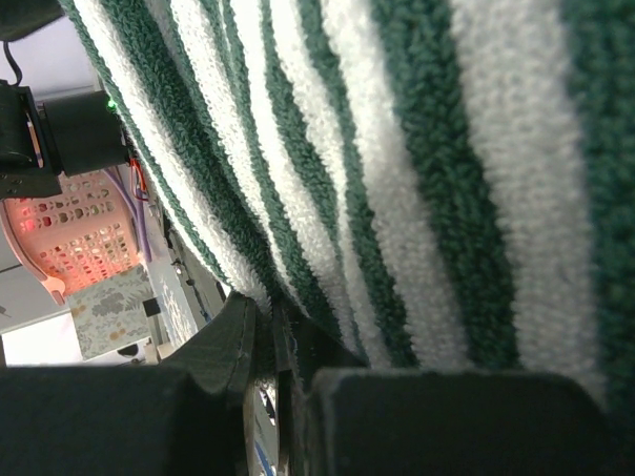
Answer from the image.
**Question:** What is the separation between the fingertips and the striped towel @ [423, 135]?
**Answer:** 10.1 centimetres

